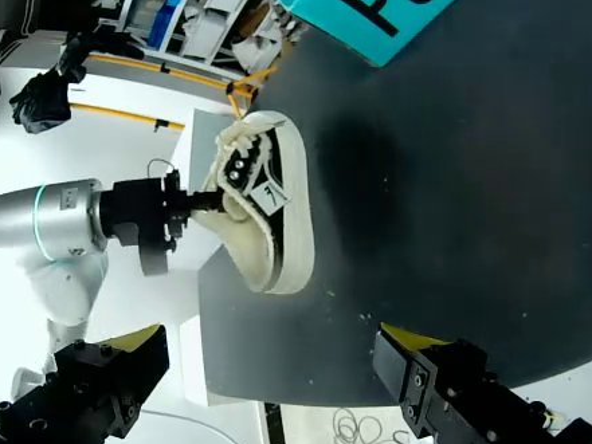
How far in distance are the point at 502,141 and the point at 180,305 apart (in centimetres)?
170.3

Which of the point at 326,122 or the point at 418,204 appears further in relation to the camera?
the point at 326,122

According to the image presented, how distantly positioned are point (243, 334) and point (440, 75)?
0.565 m

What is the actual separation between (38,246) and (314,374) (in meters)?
0.405

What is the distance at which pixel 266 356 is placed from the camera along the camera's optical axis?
471 mm

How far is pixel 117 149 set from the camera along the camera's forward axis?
167.0 cm

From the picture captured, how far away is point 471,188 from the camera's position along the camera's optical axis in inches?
9.02

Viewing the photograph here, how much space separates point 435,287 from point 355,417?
48.88 inches

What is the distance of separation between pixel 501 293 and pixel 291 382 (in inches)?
13.27

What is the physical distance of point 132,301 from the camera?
138.7 cm

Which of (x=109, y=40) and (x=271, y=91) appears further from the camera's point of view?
(x=109, y=40)

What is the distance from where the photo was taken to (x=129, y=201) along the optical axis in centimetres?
27.9

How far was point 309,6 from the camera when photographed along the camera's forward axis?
24.8 cm

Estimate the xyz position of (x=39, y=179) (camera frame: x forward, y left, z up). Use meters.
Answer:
(1.283, 1.680, 0.308)

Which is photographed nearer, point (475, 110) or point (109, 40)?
point (475, 110)

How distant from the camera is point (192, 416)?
1275 millimetres

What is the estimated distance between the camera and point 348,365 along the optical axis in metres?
0.316

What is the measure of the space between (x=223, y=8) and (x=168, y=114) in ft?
3.160

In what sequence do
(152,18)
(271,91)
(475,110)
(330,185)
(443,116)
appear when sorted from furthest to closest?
(152,18) > (271,91) > (330,185) > (443,116) > (475,110)

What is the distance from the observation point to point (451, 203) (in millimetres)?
246

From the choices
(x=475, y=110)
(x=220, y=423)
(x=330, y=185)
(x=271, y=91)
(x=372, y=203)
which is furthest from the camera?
(x=220, y=423)

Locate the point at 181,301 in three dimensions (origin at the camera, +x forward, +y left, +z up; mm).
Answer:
(1556, 680, -475)

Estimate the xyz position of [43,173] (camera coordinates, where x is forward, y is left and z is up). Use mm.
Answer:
(1310, 1668, 347)
